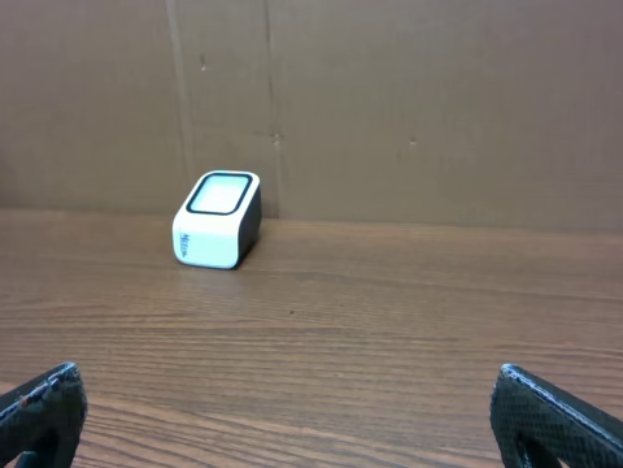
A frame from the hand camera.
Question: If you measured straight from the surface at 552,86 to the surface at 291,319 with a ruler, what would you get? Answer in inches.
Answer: 16.5

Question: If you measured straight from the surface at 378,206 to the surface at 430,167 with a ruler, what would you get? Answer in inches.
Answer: 3.6

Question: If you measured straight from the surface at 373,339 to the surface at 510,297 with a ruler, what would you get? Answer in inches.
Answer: 6.5

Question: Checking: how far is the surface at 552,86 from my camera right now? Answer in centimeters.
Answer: 52.4

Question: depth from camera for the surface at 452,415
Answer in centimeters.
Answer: 31.6

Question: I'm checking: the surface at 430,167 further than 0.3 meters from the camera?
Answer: Yep

